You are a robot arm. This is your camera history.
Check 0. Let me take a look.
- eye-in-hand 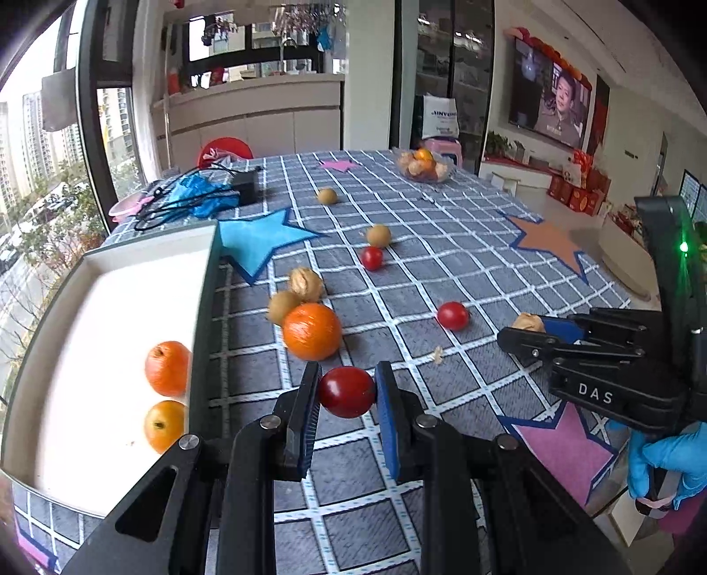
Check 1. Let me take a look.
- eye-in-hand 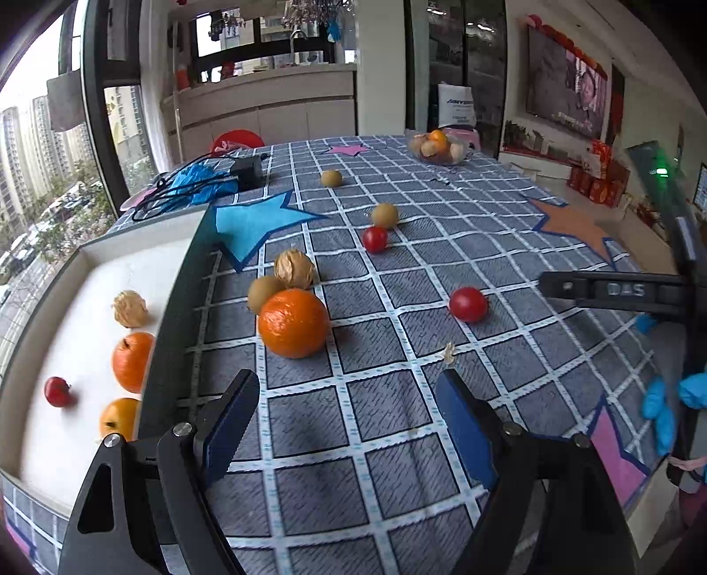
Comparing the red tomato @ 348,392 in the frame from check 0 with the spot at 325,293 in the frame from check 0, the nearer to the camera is the red tomato @ 348,392 in the frame from check 0.
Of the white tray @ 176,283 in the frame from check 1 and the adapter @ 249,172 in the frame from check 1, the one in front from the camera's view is the white tray.
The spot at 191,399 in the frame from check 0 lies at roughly 12 centimeters from the camera.
